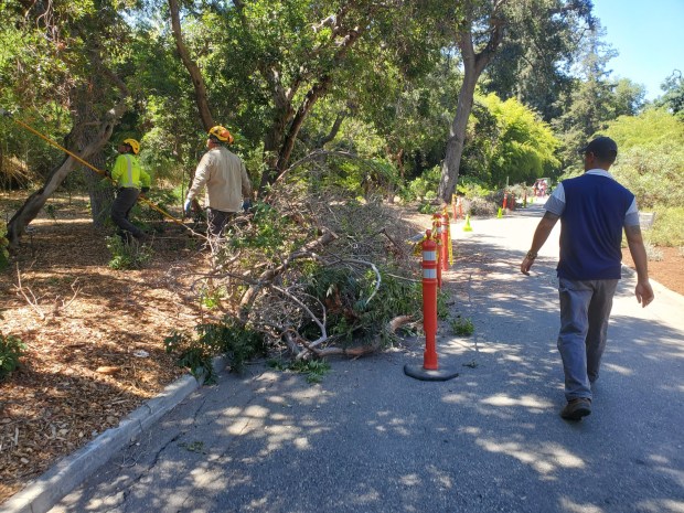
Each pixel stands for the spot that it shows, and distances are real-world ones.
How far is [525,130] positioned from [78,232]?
3562cm

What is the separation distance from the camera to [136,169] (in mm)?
8398

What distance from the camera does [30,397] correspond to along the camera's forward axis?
155 inches

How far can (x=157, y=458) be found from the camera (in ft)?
11.6

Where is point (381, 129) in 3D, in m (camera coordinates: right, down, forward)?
(0.97, -3.13, 13.28)

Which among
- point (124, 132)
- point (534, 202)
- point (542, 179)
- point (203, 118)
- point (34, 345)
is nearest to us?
point (34, 345)

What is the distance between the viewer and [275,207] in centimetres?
657

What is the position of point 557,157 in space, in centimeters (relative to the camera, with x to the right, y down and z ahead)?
(2533, -1166, 6331)

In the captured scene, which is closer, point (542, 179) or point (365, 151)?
point (365, 151)

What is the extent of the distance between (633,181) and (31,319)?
66.7 feet

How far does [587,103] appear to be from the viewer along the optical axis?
61656 mm

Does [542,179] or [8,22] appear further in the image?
[542,179]

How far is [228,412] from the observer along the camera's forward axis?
4250 mm

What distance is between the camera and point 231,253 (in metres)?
5.93

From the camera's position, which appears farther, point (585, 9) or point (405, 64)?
point (585, 9)

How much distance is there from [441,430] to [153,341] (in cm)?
298

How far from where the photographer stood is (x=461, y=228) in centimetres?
1955

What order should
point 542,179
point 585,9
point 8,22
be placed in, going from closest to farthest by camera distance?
point 8,22, point 585,9, point 542,179

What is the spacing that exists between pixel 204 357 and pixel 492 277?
6.58 metres

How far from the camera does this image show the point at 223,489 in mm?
3176

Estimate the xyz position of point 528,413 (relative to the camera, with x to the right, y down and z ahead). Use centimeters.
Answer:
(144, 120, 414)

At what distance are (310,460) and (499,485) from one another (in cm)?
117

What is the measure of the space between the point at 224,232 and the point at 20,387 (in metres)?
3.34
